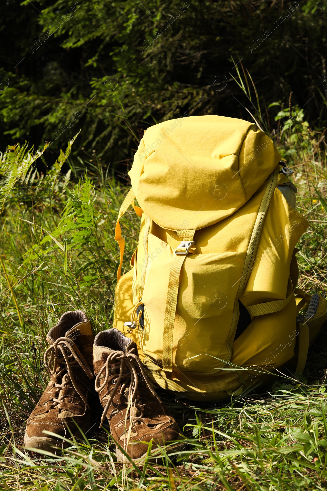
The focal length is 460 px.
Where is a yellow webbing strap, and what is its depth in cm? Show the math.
Pixel: (173, 302)
Opposite edges: (164, 370), (183, 231)
Size in pixels = √((183 - 164)² + (370 - 231)²) = 140 px
Real size ≈ 24.1 cm
Distance = focal length · real size / size in pixels = 460 · 24.1 / 140 = 79.2 cm
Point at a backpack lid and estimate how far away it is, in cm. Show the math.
Pixel: (200, 170)
Opposite edges: (134, 190), (274, 146)
Size in pixels = √((274 - 134)² + (190 - 146)²) = 147 px
Real size ≈ 25.6 cm
Distance = focal length · real size / size in pixels = 460 · 25.6 / 147 = 80.1 cm
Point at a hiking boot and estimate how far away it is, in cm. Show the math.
Pixel: (64, 383)
Opposite edges: (49, 449), (81, 310)
Size in pixels = √((81 - 49)² + (449 - 310)²) = 143 px
Real size ≈ 25.4 cm
Distance = focal length · real size / size in pixels = 460 · 25.4 / 143 = 81.7 cm
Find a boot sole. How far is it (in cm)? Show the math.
Pixel: (143, 456)
Opposite edges: (117, 458), (183, 448)
Size in pixels = √((183 - 117)² + (458 - 448)²) = 67 px
Real size ≈ 10.2 cm
Distance = focal length · real size / size in pixels = 460 · 10.2 / 67 = 70.0 cm
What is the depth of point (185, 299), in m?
0.78
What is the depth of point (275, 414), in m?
0.75
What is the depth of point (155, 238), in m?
0.86
